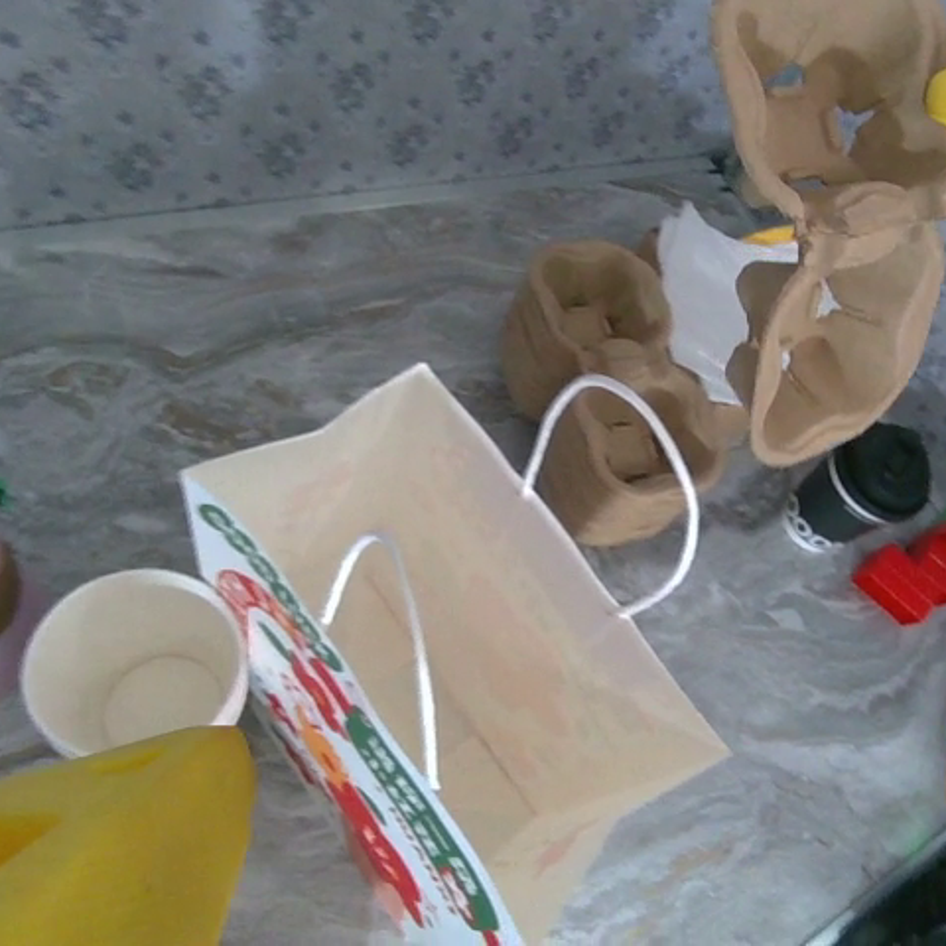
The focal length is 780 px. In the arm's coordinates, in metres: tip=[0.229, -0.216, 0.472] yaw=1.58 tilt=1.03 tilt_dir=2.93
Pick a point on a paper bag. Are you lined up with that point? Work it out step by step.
Paper bag: pixel (562, 724)
Where the gripper would land, going straight down: (338, 901)
Error right in the picture ≈ 0.095 m
Error up in the picture ≈ 0.083 m
Picture right, in the arm's axes = (cos(yaw), sin(yaw)) = (cos(1.58), sin(1.58)) = (-0.009, 1.000)
Picture up, in the arm's axes = (-sin(yaw), cos(yaw)) = (-1.000, -0.009)
Move = error right × picture right + error up × picture up = 0.095 × (-0.009, 1.000) + 0.083 × (-1.000, -0.009) = (-0.084, 0.094) m
New position = tip + move = (0.229, -0.216) + (-0.084, 0.094) = (0.145, -0.122) m
Distance to move = √((-0.084)² + 0.094²) = 0.126 m
Lined up (within 0.02 m)? 0.126 ≥ 0.02, so no
